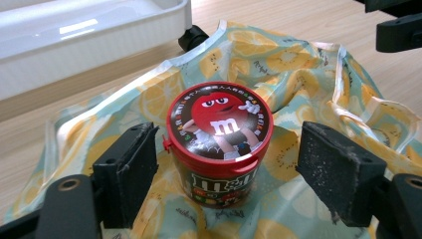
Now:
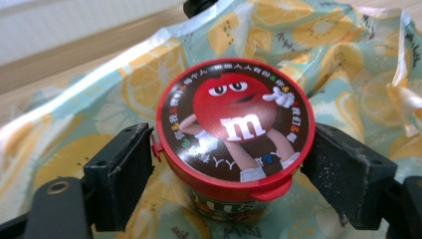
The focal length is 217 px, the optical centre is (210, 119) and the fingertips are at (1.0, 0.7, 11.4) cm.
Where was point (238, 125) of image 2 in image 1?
[222, 125]
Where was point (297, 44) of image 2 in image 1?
[270, 69]
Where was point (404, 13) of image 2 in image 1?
[341, 48]
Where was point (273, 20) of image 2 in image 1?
[248, 52]
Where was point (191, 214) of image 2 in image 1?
[190, 201]
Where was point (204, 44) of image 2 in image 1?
[196, 70]
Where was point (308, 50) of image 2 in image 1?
[277, 74]
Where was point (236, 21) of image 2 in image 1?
[219, 54]
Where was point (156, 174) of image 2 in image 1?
[160, 173]
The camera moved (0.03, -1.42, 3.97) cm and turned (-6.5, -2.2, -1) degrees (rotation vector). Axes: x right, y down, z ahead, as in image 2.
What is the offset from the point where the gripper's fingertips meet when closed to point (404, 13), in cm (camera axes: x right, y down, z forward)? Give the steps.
Same point in image 1: (341, 48)
Lens distortion: small
With the camera's turn undone = (341, 48) rotated by (6.5, 2.2, 1) degrees = (361, 20)
Disparity in x = 361 - 404 = -43 px
Pixels from centre = 361 - 210 = 151 px
Depth = (focal length * move right - pixels from centre * move ahead) / disparity = (217 * 0.03 - 151 * 3.97) / (-43) = (6.51 - 599.47) / (-43) = -592.96 / (-43) = 13.8 cm
Right of the camera = (x - centre x) * depth / focal length = (404 - 210) * 13.8 / 217 = 12.3 cm
Down from the camera = (y - centre y) * depth / focal length = (13 - 119) * 13.8 / 217 = -6.7 cm
Offset = (right, down, depth) - fingertips = (12.3, -6.7, 13.8) - (1.0, 0.7, 11.4) = (11.3, -7.4, 2.4) cm
Is that point where the fingertips would close? no
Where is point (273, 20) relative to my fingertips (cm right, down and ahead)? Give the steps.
Same point in image 1: (248, 52)
Lens distortion: small
With the camera's turn undone = (248, 52) rotated by (6.5, 2.2, 1) degrees = (260, 24)
Disparity in x = 260 - 273 = -13 px
Pixels from centre = 260 - 210 = 50 px
Depth = (focal length * move right - pixels from centre * move ahead) / disparity = (217 * 0.03 - 50 * 3.97) / (-13) = (6.51 - 198.5) / (-13) = -191.99 / (-13) = 14.8 cm
Right of the camera = (x - centre x) * depth / focal length = (273 - 210) * 14.8 / 217 = 4.3 cm
Down from the camera = (y - centre y) * depth / focal length = (20 - 119) * 14.8 / 217 = -6.8 cm
Offset = (right, down, depth) - fingertips = (4.3, -6.8, 14.8) - (1.0, 0.7, 11.4) = (3.3, -7.5, 3.4) cm
Is that point where the fingertips would close? no
